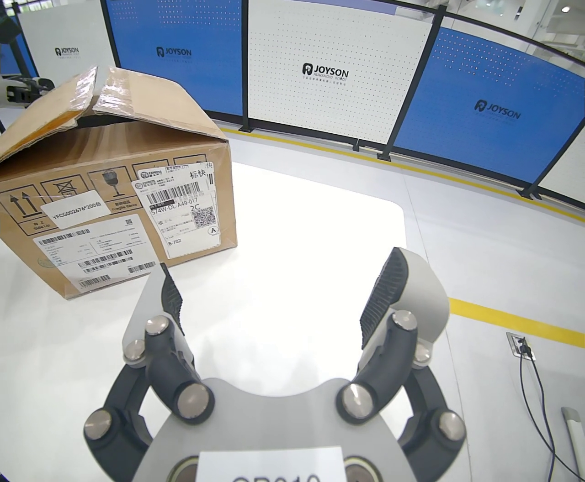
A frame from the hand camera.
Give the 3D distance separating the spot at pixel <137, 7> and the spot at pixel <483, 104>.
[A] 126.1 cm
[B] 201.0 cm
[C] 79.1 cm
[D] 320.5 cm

D

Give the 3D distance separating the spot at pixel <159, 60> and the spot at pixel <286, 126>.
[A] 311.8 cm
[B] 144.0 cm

B

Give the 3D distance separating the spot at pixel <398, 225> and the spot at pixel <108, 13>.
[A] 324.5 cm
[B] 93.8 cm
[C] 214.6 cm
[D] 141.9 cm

A

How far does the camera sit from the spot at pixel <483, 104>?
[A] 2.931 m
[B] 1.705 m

B

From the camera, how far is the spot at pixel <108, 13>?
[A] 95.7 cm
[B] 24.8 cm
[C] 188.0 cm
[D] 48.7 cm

C

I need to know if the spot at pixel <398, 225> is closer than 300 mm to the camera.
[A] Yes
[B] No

B

